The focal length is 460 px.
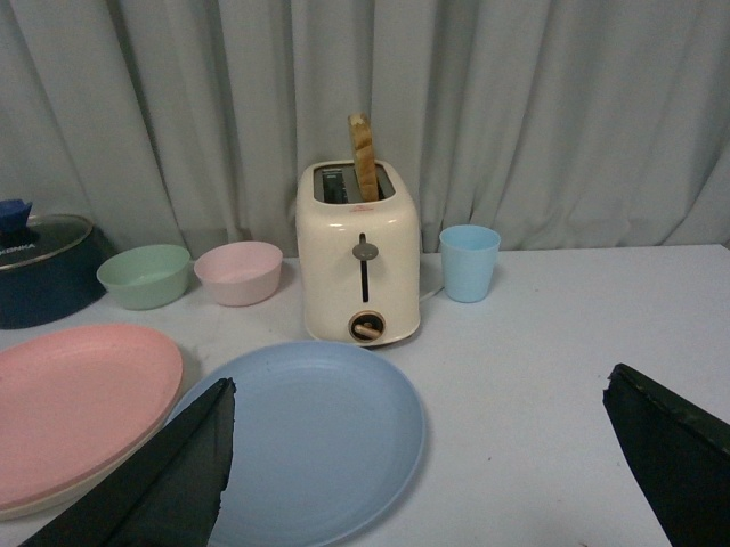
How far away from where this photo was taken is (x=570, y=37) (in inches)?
21.51

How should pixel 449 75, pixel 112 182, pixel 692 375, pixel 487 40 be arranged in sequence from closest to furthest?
pixel 692 375
pixel 487 40
pixel 449 75
pixel 112 182

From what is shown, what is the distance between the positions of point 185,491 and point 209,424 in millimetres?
12

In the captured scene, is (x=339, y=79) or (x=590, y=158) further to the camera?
(x=590, y=158)

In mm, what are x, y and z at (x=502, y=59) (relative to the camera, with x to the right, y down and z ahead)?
(165, -265, 544)

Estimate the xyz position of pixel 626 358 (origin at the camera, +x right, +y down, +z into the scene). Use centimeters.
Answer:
(28.9, 8.8, 49.8)

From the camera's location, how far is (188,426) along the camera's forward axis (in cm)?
8.1

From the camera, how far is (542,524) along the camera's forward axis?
1.107ft

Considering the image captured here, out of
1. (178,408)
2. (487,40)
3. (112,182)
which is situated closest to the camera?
(178,408)

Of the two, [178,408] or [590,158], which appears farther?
[590,158]

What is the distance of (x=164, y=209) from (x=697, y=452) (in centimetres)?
69.1

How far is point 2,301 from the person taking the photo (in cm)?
54.4

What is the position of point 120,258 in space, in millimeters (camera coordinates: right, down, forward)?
(-347, -30, 638)

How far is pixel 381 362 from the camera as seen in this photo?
46.3 centimetres

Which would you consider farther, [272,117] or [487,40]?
[272,117]

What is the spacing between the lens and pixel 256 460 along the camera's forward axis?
38.9 cm

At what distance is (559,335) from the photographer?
535mm

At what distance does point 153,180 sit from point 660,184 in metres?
0.729

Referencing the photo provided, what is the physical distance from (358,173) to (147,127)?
31.2 centimetres

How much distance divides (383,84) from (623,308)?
0.415 m

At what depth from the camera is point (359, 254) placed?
0.427 metres

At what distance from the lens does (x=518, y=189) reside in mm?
652

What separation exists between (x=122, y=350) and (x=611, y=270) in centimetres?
66.4
